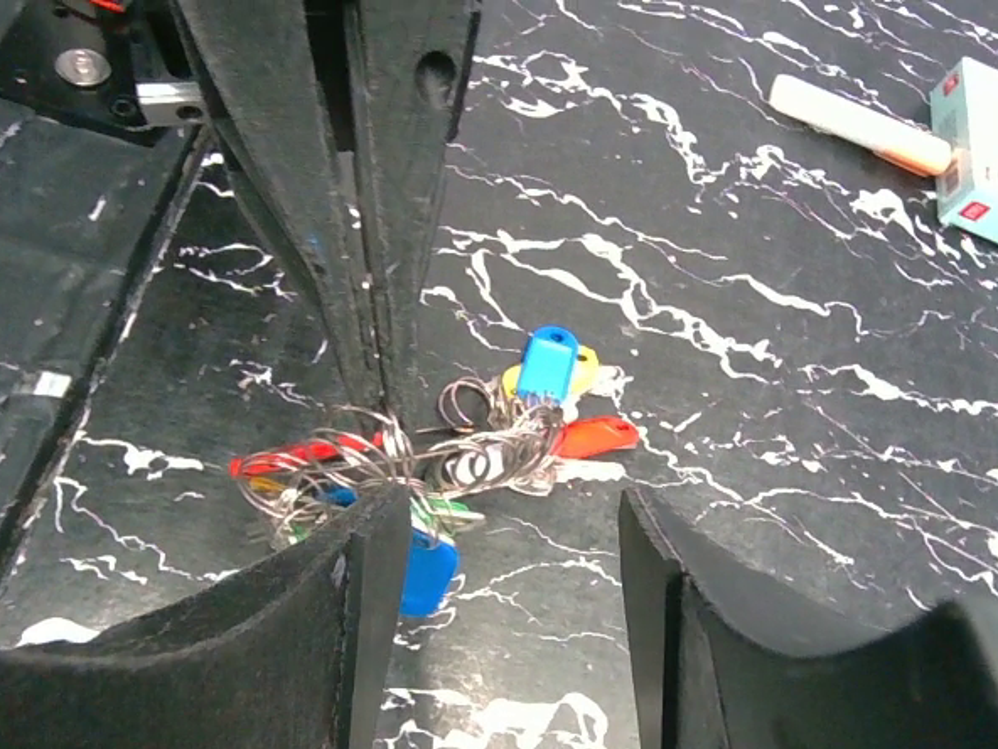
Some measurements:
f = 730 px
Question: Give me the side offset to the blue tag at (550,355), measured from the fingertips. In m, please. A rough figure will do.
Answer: About 0.01 metres to the right, I think.

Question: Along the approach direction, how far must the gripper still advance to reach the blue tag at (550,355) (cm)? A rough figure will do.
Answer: I'd say 14 centimetres.

